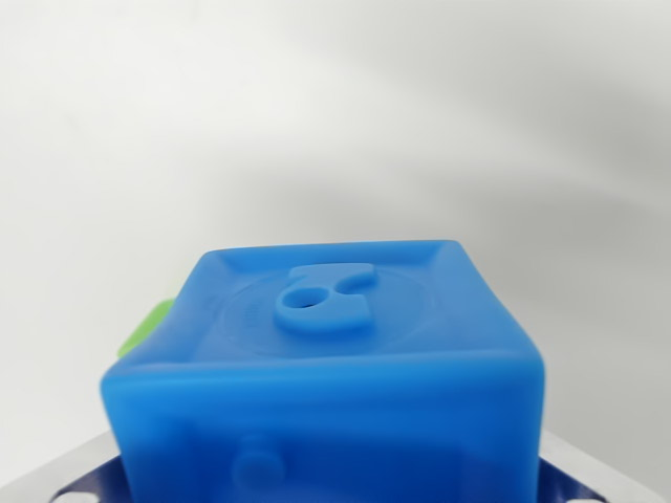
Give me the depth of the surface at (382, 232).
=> 25.8 centimetres
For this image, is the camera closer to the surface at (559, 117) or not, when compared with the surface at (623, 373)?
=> yep
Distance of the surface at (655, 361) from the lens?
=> 27.8 centimetres
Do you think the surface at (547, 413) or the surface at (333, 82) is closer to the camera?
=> the surface at (333, 82)
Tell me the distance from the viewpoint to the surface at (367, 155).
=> 24.8 centimetres
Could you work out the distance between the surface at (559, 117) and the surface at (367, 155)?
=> 8.9 centimetres
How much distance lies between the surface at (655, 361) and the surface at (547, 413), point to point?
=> 6.1 centimetres
